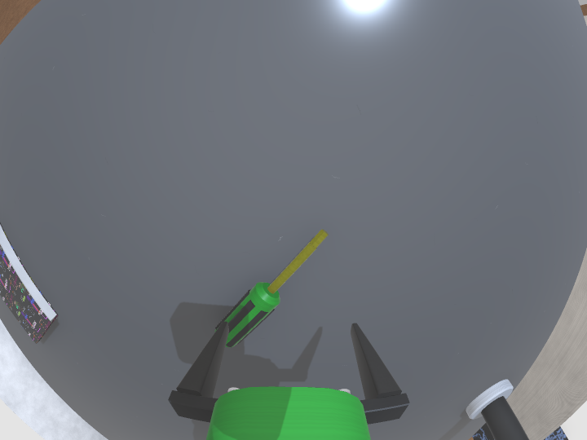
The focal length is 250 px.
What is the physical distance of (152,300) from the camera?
0.16 meters

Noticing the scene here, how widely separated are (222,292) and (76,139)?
0.15 metres

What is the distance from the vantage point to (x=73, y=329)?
0.18 metres

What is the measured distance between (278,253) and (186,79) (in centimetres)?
11.5

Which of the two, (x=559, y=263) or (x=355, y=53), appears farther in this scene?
(x=559, y=263)

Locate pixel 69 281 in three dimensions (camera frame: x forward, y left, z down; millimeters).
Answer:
(157, 209, 57)

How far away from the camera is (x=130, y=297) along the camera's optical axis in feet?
0.52

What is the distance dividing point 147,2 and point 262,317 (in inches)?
8.45

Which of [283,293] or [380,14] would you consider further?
[283,293]

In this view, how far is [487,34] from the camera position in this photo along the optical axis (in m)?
0.10

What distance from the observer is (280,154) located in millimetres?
127

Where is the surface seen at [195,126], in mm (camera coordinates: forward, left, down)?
(121, 54, -51)

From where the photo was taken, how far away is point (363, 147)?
4.97 inches

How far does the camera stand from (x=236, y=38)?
10.6 centimetres

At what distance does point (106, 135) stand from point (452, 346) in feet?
1.09

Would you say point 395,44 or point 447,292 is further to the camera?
point 447,292

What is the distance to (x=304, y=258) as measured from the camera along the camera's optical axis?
0.13 m
